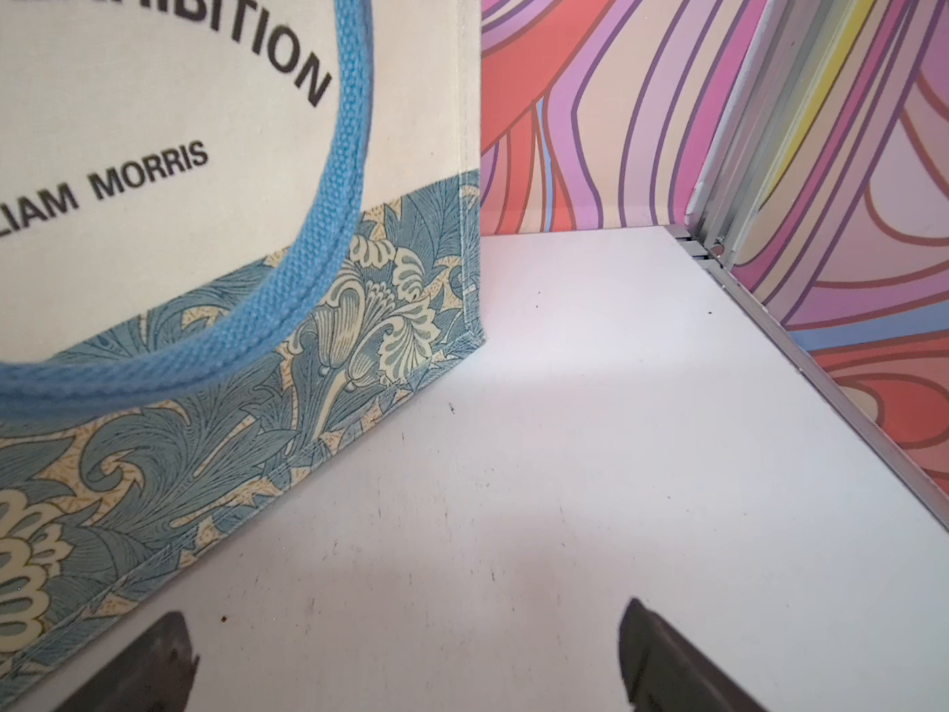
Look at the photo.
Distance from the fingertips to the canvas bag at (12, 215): 13.3 cm.
